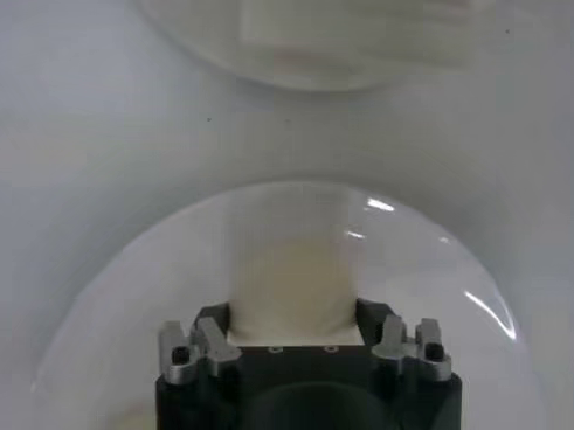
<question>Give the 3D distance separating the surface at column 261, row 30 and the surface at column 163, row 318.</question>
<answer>19.1 centimetres</answer>
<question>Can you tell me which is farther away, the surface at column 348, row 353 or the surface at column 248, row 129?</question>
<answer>the surface at column 248, row 129</answer>
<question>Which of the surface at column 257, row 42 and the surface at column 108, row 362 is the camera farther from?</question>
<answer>the surface at column 257, row 42</answer>
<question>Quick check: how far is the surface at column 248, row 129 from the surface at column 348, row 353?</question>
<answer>15.2 centimetres</answer>
